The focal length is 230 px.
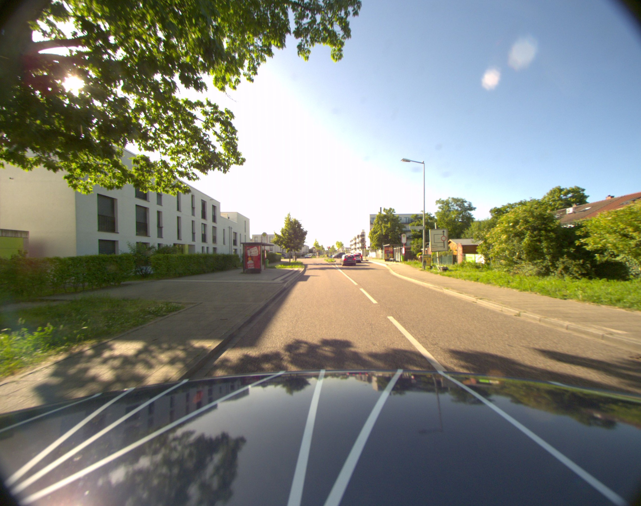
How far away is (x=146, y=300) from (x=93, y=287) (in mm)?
3671

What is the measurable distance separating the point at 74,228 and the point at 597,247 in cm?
2439

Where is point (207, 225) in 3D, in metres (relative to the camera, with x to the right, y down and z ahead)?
(-14.25, -3.38, 29.05)

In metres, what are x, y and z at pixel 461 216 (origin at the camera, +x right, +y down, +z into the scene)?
(28.91, -7.40, 46.56)

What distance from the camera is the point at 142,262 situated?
1329 cm

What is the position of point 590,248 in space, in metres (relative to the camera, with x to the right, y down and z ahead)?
(10.33, -0.18, 8.62)

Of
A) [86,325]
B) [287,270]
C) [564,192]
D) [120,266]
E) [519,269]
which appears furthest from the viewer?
[564,192]

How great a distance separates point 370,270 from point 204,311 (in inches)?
674

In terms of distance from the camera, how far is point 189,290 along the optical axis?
31.7 feet

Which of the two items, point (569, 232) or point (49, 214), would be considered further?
point (49, 214)

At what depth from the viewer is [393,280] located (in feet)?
44.0

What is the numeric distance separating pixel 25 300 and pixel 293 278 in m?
10.8

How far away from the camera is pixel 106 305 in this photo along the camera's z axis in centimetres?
652

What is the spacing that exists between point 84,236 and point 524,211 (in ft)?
77.4

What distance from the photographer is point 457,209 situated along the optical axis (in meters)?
47.5

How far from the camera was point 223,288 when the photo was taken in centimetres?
1031

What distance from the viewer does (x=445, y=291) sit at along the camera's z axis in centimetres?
889

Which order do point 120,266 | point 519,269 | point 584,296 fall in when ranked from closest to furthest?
1. point 584,296
2. point 120,266
3. point 519,269

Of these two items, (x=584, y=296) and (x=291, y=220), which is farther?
(x=291, y=220)

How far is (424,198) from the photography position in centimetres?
1735

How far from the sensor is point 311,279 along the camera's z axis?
15.5m

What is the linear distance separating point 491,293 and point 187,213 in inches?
1050

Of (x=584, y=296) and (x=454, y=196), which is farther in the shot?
(x=454, y=196)
